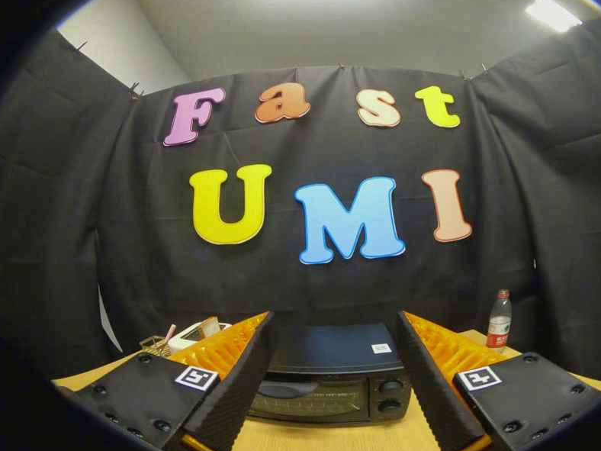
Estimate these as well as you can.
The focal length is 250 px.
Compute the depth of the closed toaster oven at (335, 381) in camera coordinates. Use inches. The camera is 11.5 inches from the closed toaster oven at (335, 381).
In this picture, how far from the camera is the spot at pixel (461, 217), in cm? That's 79.1 centimetres.
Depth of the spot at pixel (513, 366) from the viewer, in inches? Around 2.0 inches.
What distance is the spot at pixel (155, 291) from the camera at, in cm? Maybe 82.7 centimetres.
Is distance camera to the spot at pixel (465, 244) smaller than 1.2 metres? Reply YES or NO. YES.
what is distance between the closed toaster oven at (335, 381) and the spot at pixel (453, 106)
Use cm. 134.0 centimetres
